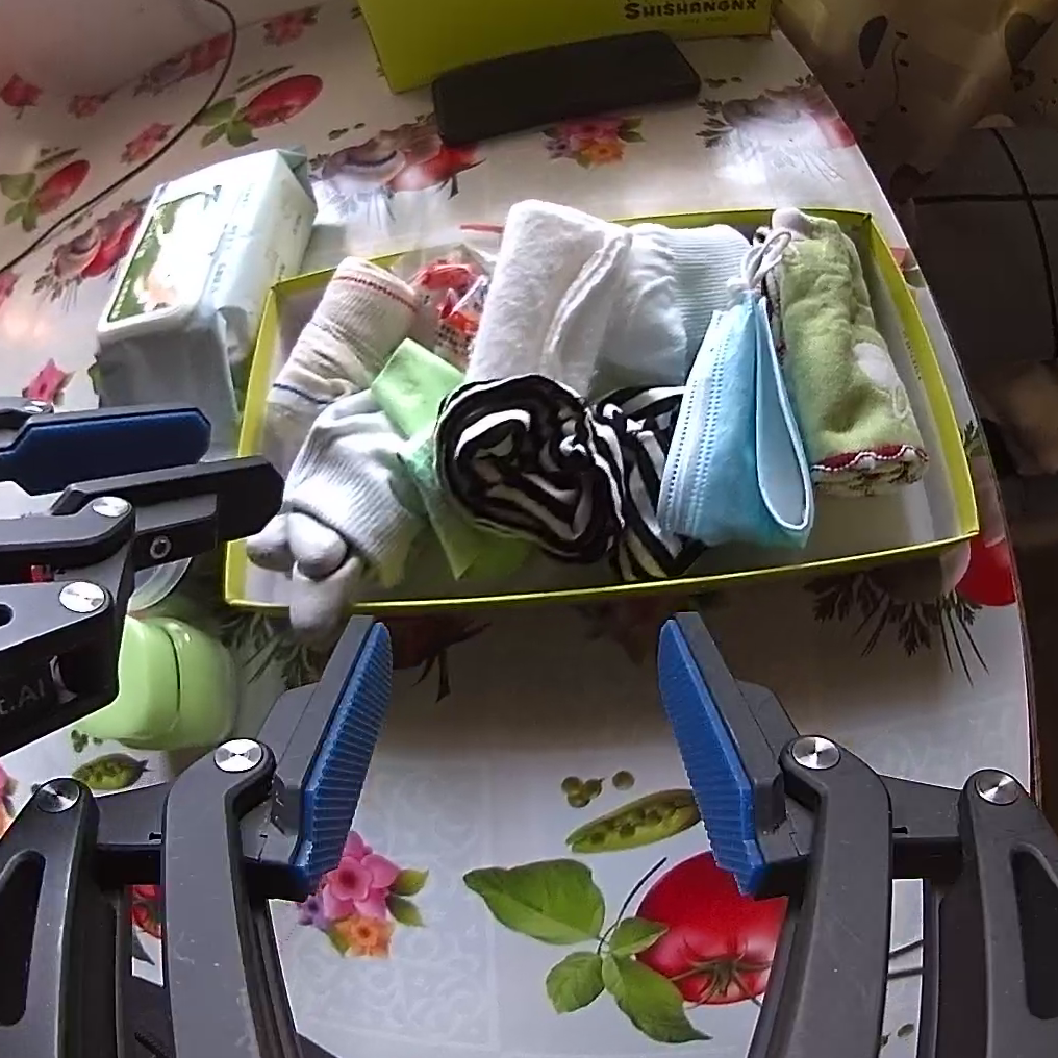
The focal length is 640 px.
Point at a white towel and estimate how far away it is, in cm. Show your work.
Position in the image: (559, 271)
Endpoints: (490, 286), (609, 317)
Size in pixels = sqrt((609 - 490)^2 + (317 - 286)^2) = 123 px
Physical size: about 4.5 cm
Distance from the camera = focal length * physical size / size in pixels = 640 * 4.5 / 123 = 23.4 cm
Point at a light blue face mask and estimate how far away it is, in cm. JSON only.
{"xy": [738, 473], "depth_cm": 19.7}
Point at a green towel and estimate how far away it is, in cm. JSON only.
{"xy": [848, 393], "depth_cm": 20.5}
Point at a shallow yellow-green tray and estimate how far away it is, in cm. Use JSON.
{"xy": [917, 520], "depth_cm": 22.3}
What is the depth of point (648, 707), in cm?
22.0
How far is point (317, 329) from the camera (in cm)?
25.1
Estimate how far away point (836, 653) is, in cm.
21.4
